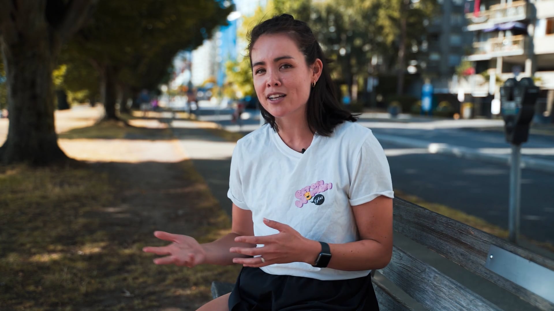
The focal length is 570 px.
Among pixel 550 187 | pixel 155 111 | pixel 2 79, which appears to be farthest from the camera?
pixel 155 111

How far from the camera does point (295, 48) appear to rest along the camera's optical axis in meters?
2.29

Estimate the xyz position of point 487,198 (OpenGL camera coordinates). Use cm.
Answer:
(323, -66, -877)

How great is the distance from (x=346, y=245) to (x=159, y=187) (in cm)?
803

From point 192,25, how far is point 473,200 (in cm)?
2029

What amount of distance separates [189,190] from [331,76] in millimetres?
7146

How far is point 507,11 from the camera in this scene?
43.8 metres

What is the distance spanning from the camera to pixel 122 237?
627cm

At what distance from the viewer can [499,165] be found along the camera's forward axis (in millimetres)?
12859

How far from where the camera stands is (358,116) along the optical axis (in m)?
2.58

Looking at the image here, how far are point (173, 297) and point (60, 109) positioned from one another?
71.7m

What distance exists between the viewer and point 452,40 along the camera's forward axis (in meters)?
65.3

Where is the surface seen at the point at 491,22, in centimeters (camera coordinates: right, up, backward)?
(1754, 1089, -4666)

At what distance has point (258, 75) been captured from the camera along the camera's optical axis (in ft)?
7.70

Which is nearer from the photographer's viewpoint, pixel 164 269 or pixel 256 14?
pixel 164 269

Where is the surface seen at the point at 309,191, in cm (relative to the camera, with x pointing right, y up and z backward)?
(13, -14, -219)

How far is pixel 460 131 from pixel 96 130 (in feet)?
53.1

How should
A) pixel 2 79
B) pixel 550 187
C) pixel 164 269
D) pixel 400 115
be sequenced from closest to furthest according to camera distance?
1. pixel 164 269
2. pixel 550 187
3. pixel 2 79
4. pixel 400 115

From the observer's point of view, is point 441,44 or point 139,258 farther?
point 441,44

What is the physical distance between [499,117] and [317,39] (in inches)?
1714

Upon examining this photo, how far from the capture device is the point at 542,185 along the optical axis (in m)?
10.1

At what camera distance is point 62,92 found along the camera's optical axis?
70.9 metres

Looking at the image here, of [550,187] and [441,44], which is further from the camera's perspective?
[441,44]
